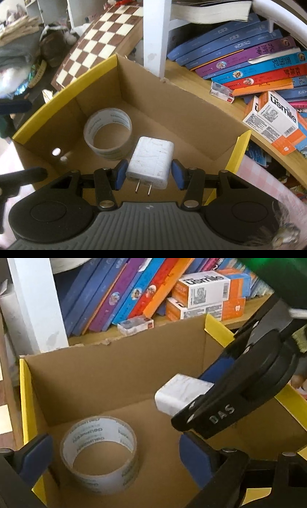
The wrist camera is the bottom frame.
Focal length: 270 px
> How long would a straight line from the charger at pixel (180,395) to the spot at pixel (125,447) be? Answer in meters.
0.112
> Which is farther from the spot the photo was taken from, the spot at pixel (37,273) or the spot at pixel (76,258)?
spot at pixel (76,258)
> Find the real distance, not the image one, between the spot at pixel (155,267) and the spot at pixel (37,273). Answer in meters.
0.218
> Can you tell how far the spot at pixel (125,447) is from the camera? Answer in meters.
0.325
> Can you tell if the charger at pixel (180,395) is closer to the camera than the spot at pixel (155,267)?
Yes
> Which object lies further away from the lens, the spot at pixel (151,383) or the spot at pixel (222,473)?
spot at pixel (151,383)
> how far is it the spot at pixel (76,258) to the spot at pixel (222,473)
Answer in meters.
0.328
